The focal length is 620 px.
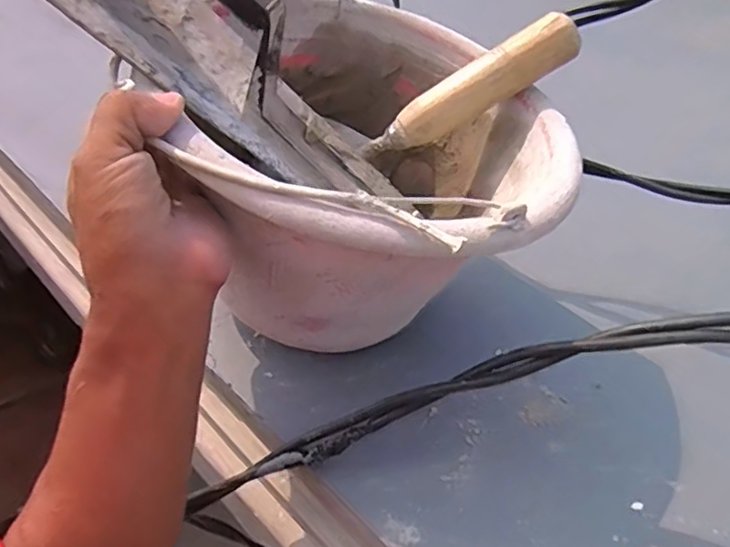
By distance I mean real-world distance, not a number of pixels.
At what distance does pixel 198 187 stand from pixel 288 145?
0.056 m

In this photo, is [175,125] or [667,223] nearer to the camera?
[175,125]

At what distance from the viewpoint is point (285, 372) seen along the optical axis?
0.405 m

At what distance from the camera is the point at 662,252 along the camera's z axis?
2.331ft

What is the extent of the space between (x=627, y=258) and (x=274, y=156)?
1.682ft

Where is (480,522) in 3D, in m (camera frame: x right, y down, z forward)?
(0.061, 0.133, 0.348)

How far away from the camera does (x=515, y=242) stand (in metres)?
0.299

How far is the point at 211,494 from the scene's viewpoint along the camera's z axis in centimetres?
37.2

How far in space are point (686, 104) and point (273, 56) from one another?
2.969ft

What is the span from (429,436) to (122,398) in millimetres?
186

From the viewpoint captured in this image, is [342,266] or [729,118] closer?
[342,266]

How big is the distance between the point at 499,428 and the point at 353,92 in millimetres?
257

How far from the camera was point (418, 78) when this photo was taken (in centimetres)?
45.3

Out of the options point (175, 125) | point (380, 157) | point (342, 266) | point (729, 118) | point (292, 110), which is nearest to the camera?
point (175, 125)

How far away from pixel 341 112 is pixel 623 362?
270 mm

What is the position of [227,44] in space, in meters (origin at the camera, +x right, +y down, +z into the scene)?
(-0.080, -0.134, 0.350)

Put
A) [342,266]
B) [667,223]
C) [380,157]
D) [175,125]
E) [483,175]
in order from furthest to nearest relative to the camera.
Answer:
[667,223] > [380,157] > [483,175] > [342,266] > [175,125]

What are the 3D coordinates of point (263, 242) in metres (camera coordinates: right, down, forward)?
(-0.053, -0.016, 0.318)

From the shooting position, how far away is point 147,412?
0.279 metres

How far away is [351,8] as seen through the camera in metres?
0.425

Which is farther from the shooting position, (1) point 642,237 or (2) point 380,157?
(1) point 642,237

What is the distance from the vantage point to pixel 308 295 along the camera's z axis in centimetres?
34.9

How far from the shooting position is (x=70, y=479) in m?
0.290
